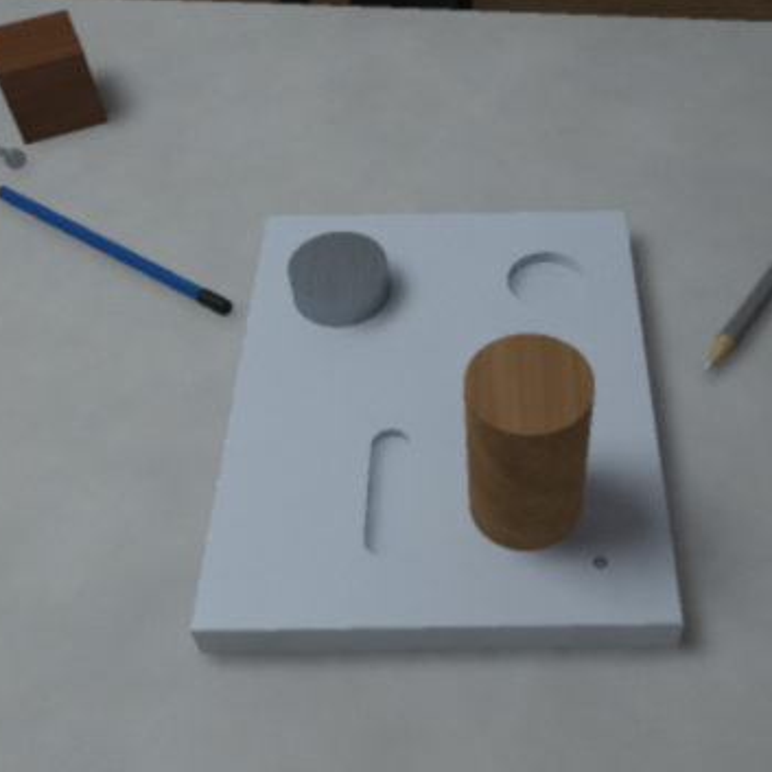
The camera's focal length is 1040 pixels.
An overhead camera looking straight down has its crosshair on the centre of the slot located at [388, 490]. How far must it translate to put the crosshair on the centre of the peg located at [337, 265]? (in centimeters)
10 cm
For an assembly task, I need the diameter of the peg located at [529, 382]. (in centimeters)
4 cm
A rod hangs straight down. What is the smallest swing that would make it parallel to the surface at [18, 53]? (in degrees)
90°
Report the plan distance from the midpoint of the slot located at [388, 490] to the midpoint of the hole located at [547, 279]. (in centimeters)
12 cm
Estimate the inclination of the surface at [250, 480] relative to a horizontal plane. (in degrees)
0°
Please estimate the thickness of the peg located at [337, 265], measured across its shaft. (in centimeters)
4 cm
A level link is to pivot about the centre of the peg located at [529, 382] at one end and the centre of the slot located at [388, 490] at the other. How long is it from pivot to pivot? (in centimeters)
5 cm
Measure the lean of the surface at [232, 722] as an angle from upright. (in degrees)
90°
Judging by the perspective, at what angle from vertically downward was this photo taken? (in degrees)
40°
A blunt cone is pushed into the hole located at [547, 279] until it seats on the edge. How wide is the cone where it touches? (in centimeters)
3 cm
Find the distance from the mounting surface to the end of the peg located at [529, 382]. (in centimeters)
6 cm
